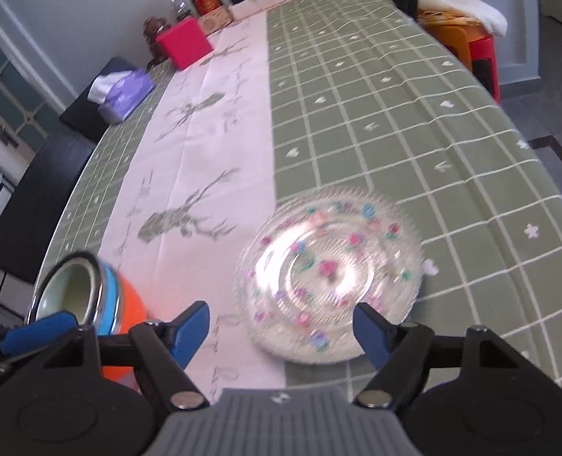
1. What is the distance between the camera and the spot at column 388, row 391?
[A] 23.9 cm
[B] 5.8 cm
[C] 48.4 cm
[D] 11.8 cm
B
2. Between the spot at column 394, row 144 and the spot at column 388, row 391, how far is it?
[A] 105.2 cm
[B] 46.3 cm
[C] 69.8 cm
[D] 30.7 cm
D
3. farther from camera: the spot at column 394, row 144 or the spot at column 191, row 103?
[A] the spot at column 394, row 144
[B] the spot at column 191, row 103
B
